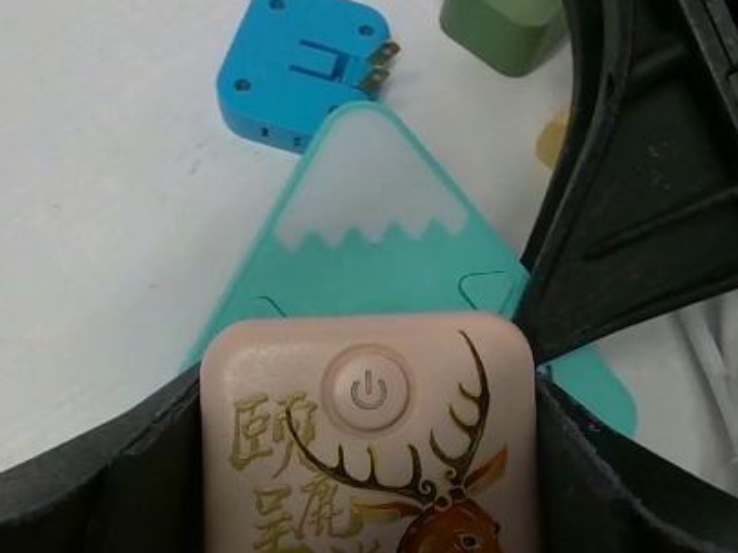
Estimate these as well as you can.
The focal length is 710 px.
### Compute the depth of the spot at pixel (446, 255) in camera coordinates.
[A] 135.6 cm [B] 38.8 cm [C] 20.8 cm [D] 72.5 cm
C

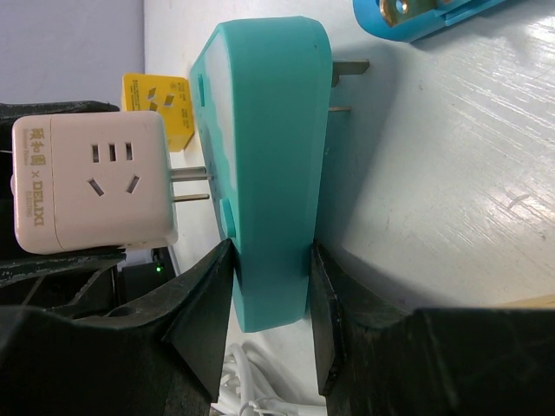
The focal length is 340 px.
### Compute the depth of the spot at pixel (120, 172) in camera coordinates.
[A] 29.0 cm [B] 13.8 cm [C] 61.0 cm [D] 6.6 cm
B

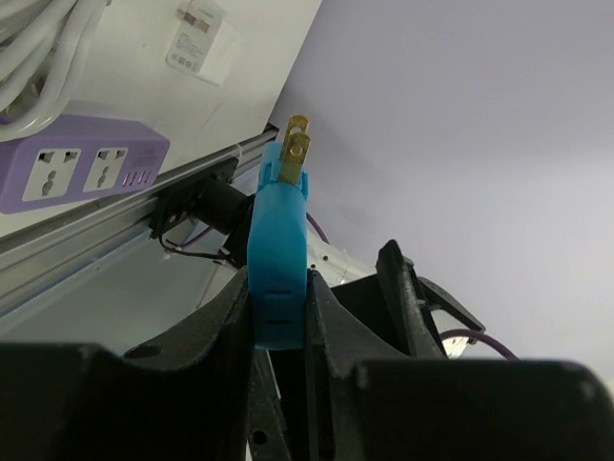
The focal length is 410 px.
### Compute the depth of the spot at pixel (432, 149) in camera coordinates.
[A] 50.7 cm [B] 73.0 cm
B

